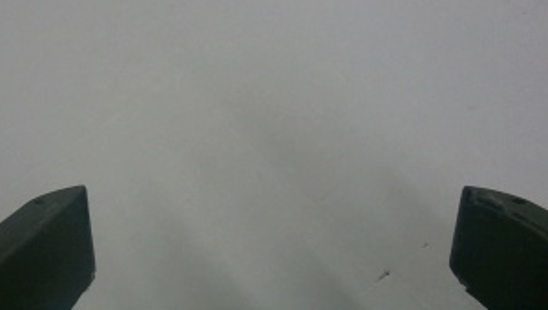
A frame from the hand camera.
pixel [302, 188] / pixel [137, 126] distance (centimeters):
7.5
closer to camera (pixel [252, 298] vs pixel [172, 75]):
pixel [252, 298]
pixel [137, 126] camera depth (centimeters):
16.7
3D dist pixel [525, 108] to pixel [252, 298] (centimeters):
13.3
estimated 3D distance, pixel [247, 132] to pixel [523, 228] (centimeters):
10.7
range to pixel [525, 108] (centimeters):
17.1
